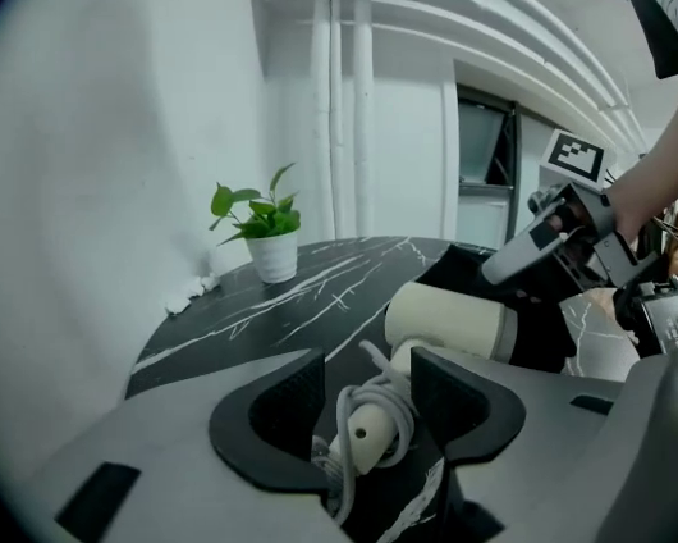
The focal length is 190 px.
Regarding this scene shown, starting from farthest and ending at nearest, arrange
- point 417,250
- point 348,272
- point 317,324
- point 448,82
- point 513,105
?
point 513,105 → point 448,82 → point 417,250 → point 348,272 → point 317,324

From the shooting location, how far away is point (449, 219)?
1.115 m

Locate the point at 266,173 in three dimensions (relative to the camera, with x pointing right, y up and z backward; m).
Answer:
(-0.401, 0.517, -0.949)

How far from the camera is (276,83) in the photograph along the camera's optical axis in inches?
30.45

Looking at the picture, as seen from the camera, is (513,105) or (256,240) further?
(513,105)

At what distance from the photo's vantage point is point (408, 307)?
0.179 m

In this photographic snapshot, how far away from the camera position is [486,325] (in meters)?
0.129

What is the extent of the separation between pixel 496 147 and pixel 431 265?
193.7 cm

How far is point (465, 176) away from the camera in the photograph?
4.598ft

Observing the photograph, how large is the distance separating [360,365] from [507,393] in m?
0.169

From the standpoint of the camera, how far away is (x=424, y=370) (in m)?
0.078

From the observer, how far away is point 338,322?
27.0 centimetres

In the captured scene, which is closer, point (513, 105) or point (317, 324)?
point (317, 324)

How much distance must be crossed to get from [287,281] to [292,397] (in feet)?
1.154

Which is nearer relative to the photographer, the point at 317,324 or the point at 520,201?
the point at 317,324

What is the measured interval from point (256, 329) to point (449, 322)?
0.249 m

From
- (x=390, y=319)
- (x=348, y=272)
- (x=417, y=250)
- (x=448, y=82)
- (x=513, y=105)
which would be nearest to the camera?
(x=390, y=319)

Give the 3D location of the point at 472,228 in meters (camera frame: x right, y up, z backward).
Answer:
(1.210, 0.381, -1.475)

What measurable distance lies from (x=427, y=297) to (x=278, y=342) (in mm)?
190

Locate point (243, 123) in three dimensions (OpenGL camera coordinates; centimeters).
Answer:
(-40.3, 58.0, -62.4)

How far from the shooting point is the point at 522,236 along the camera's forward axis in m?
0.126

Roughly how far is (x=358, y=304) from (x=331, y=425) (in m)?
0.186

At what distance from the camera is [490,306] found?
0.140 meters
